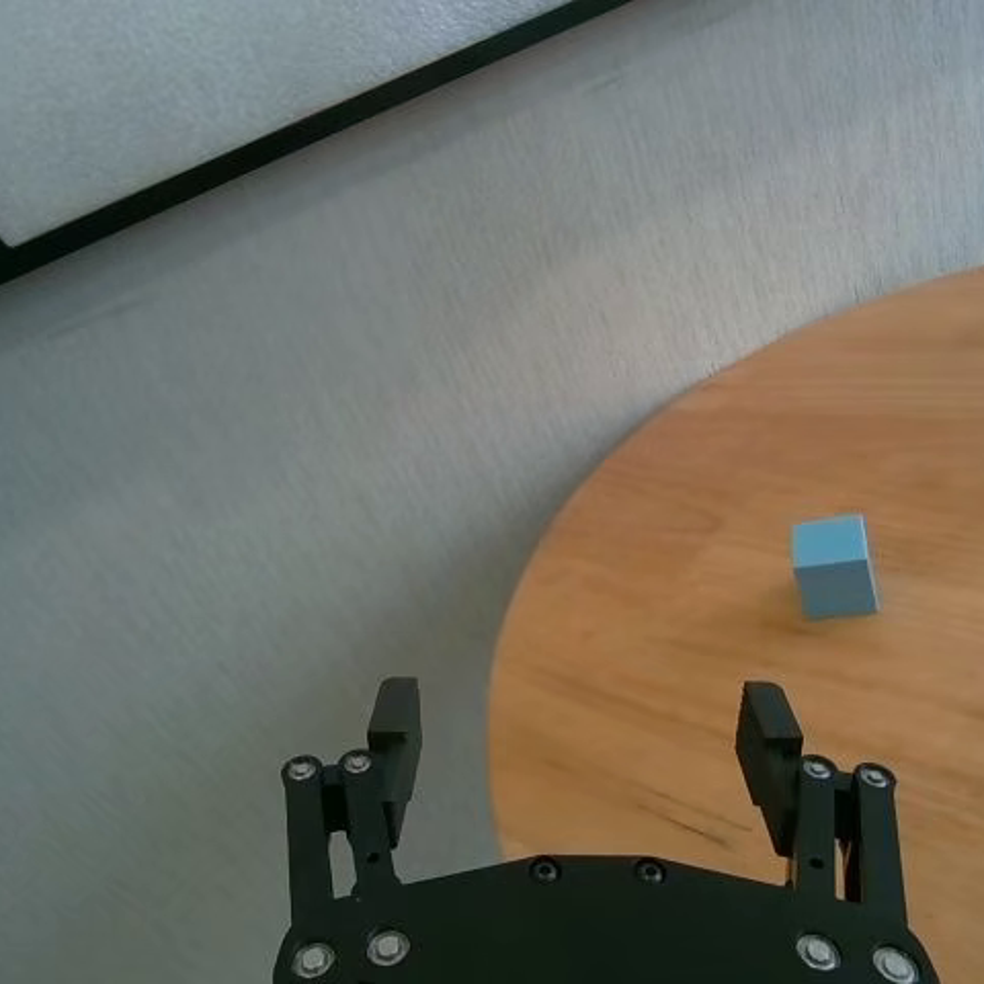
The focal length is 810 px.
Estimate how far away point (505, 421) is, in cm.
53.3
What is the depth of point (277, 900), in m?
0.618
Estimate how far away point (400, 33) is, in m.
0.395
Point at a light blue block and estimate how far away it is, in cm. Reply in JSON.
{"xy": [833, 558], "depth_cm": 32.8}
